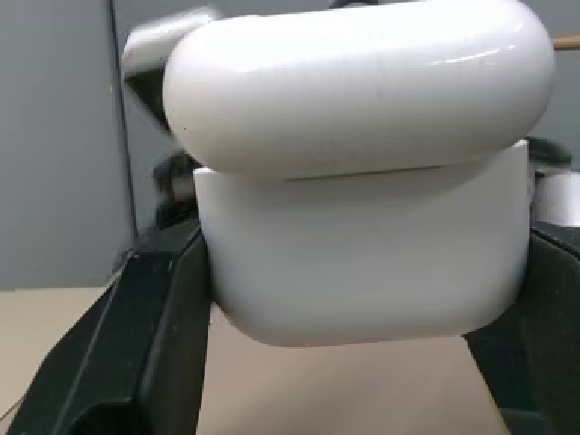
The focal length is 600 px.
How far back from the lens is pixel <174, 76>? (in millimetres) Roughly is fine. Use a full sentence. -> Pixel <174, 76> is at a depth of 77 millimeters.
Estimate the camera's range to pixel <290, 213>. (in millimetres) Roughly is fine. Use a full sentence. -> Pixel <290, 213> sits 86 millimeters from the camera.
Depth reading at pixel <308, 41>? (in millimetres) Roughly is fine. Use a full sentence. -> The scene depth at pixel <308, 41> is 73 millimeters.
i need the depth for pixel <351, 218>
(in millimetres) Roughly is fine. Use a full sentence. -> Seen from the camera, pixel <351, 218> lies at a depth of 86 millimeters.
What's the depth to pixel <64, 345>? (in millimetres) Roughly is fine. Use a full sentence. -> Measured from the camera, pixel <64, 345> is 67 millimeters away.
